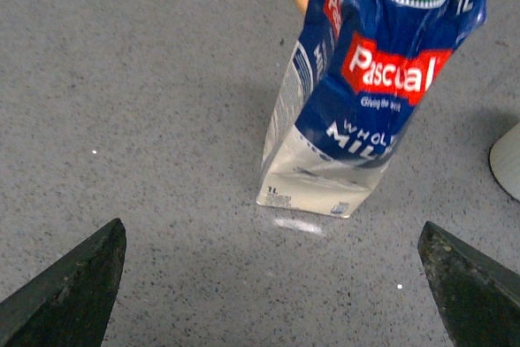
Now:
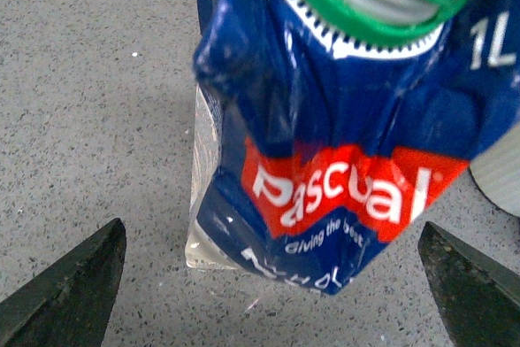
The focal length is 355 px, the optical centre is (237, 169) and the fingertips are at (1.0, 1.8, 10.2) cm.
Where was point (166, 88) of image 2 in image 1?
[248, 80]
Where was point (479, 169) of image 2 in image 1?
[498, 164]
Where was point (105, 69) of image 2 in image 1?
[204, 61]
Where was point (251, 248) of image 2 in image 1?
[335, 121]
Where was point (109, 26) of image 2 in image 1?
[208, 32]
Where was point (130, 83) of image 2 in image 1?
[222, 73]
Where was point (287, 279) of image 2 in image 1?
[356, 136]
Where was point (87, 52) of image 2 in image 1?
[191, 49]
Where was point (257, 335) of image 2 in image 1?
[306, 259]
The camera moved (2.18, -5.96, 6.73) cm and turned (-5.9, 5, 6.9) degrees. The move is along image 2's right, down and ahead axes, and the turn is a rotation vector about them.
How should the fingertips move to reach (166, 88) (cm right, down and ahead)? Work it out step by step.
Same point in image 1: (248, 80)
Lens distortion: small
Without the rotation = (248, 80) rotated by (5.9, -5, -6.9) degrees = (203, 41)
Parallax in y = 41 - 88 = -47 px
Pixels from centre = 41 - 169 = -128 px
Depth = (focal length * move down - pixels from centre * move ahead) / parallax = (355 * (-5.96) - (-128) * 6.73) / (-47) = (-2115.8 - (-861.44)) / (-47) = -1254.36 / (-47) = 26.7 cm
Right of the camera = (x - centre x) * depth / focal length = (166 - 237) * 26.7 / 355 = -5.3 cm
Down from the camera = (y - centre y) * depth / focal length = (88 - 169) * 26.7 / 355 = -6.1 cm
From the fingertips = (right, down, depth) - fingertips = (-5.3, -6.1, 26.7) - (1.0, 1.8, 10.2) = (-6.3, -7.9, 16.5) cm
Would closing now pinch that exact spot? no
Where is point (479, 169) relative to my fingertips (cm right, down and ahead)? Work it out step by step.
Same point in image 1: (498, 164)
Lens distortion: small
Without the rotation = (498, 164) rotated by (5.9, -5, -6.9) degrees = (451, 100)
Parallax in y = 100 - 169 = -69 px
Pixels from centre = 100 - 169 = -69 px
Depth = (focal length * move down - pixels from centre * move ahead) / parallax = (355 * (-5.96) - (-69) * 6.73) / (-69) = (-2115.8 - (-464.37)) / (-69) = -1651.43 / (-69) = 23.9 cm
Right of the camera ~ 16.6 cm
Down from the camera ~ 0.0 cm
From the fingertips = (right, down, depth) - fingertips = (16.6, 0.0, 23.9) - (1.0, 1.8, 10.2) = (15.6, -1.8, 13.7) cm
Would closing now pinch that exact spot? no
